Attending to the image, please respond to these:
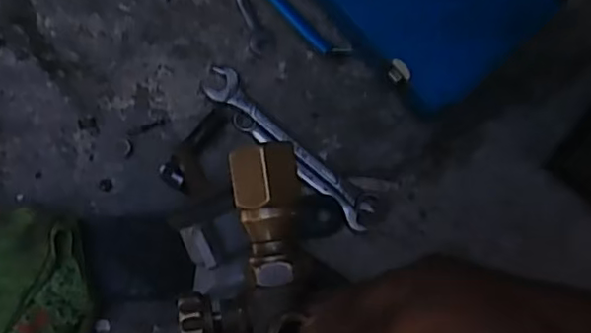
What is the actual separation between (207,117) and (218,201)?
0.08 metres

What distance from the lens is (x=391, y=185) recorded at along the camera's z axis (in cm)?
59.1

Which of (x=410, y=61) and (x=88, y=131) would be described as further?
(x=88, y=131)

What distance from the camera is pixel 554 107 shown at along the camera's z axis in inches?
24.10

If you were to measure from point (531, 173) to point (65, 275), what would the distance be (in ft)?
1.50

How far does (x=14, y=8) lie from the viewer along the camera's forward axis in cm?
60.7

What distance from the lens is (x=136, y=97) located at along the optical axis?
60.4cm

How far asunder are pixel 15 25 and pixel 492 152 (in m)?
0.49

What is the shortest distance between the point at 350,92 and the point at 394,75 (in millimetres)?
71

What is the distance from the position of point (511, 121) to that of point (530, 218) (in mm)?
97

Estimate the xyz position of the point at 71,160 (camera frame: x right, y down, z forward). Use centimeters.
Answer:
(-22.1, -0.5, 59.7)

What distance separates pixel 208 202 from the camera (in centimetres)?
59.8

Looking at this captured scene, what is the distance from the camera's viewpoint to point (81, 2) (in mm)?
583

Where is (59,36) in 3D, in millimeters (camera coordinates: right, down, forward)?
(-229, -125, 593)

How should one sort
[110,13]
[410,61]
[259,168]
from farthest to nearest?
[110,13] → [410,61] → [259,168]

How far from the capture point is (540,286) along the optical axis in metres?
0.16

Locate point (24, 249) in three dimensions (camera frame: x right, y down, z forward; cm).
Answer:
(-25.3, 7.8, 56.1)

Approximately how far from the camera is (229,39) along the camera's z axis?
59.0 cm

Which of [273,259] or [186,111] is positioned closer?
[273,259]

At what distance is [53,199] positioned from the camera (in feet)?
1.94

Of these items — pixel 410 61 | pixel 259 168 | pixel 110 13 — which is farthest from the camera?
pixel 110 13

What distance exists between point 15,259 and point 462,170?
434mm

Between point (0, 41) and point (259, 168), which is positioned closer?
point (259, 168)
